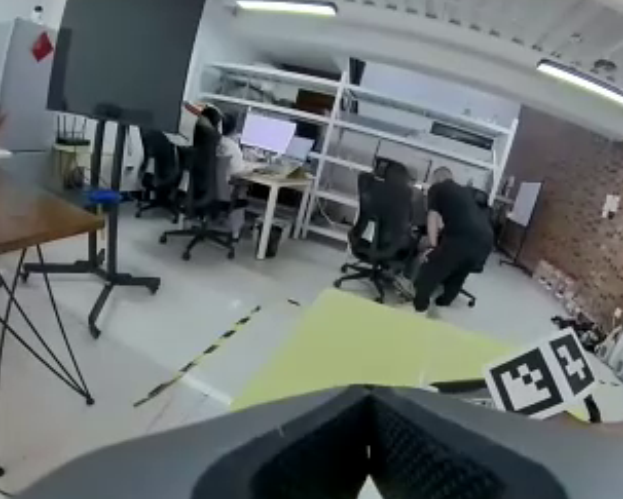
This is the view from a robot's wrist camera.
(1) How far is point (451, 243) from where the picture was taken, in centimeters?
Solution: 211.1
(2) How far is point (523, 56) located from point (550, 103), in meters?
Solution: 0.716
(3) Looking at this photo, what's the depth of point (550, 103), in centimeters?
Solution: 282.4
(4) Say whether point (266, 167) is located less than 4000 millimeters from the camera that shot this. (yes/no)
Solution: yes
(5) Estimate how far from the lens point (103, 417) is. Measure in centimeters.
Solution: 101.2
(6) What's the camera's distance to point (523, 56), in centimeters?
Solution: 255.9
